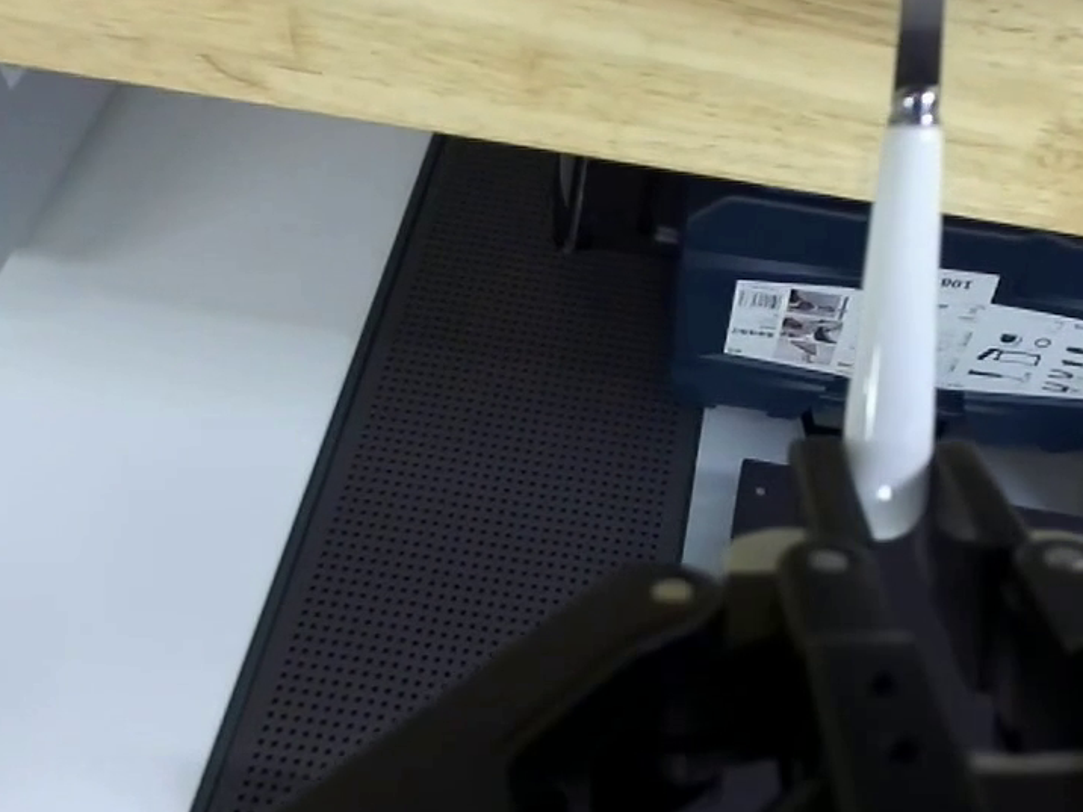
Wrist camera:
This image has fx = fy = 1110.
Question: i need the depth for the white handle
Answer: The depth is 15.7 centimetres.

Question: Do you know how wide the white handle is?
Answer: Probably around 1.1 centimetres.

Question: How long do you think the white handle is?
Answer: It comes to about 5.8 centimetres.

